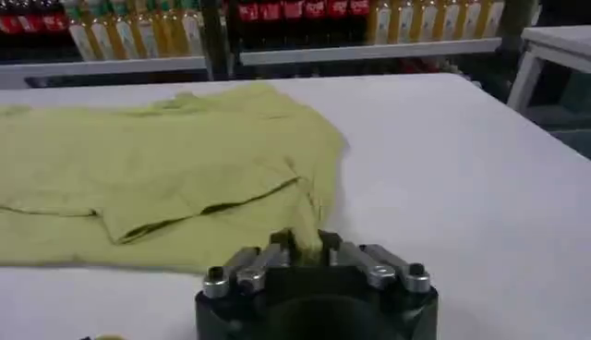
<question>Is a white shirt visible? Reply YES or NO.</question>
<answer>NO</answer>
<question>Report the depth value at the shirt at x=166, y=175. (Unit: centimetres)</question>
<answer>31.0 centimeters</answer>
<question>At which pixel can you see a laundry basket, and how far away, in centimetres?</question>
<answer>laundry basket not visible</answer>
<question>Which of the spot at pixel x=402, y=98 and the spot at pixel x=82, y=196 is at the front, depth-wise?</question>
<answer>the spot at pixel x=82, y=196</answer>
